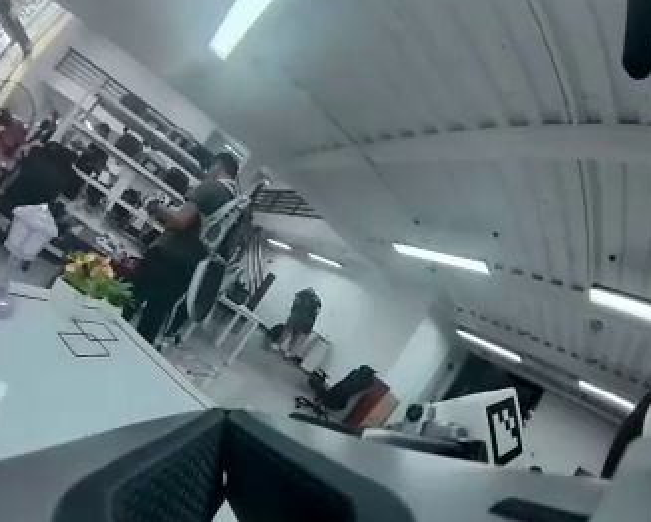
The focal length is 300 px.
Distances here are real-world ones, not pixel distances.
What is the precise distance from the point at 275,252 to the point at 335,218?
1547 millimetres

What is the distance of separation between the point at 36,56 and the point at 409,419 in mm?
6771

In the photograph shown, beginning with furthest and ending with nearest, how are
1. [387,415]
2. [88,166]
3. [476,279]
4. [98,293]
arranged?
[387,415]
[476,279]
[88,166]
[98,293]

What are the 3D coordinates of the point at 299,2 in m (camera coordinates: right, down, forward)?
(-0.050, -1.843, 1.828)

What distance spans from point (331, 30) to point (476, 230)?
96.60 inches

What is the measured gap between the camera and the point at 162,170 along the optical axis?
2937 mm

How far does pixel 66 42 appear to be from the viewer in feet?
10.843

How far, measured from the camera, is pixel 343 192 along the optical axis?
14.052 ft

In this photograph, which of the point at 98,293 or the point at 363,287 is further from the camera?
the point at 363,287

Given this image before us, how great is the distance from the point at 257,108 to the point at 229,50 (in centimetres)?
133.0

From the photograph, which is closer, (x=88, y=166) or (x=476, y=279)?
(x=88, y=166)

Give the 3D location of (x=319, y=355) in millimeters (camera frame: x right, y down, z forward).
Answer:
(-56, 1618, 5161)

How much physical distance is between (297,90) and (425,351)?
4500 mm

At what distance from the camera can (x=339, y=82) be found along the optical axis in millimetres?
2490

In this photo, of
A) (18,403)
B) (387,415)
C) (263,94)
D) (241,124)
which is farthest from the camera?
(387,415)

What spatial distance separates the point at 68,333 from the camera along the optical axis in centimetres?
40.0

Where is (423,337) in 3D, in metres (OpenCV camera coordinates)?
(1.682, 1.268, 5.239)

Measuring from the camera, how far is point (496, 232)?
3.197 m

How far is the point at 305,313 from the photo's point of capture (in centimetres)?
520.8

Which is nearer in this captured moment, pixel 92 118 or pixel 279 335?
pixel 92 118

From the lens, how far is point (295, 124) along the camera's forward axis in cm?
342.0

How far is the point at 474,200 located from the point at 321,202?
7.343ft

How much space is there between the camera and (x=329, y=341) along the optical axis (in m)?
5.221
